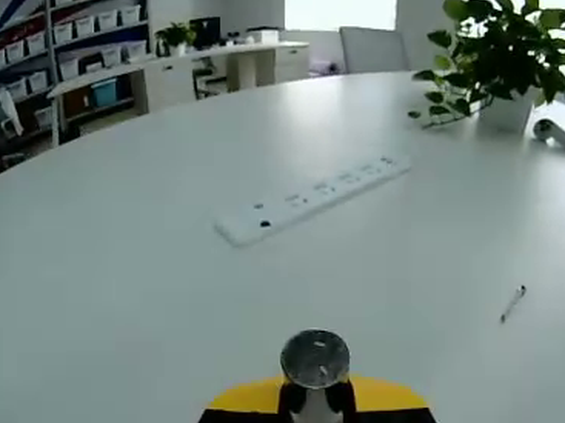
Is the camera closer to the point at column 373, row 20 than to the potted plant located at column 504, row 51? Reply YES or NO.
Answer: NO
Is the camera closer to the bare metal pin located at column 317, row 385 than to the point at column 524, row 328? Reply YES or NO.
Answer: YES
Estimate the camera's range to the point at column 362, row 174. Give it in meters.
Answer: Seen from the camera, the point at column 362, row 174 lies at a depth of 0.411m.
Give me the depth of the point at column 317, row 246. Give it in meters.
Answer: The camera sees the point at column 317, row 246 at a depth of 0.296m.
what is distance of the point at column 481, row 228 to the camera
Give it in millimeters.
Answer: The camera is separated from the point at column 481, row 228 by 309mm.
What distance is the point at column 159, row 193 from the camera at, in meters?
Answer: In camera coordinates, the point at column 159, row 193 has a depth of 0.398m.
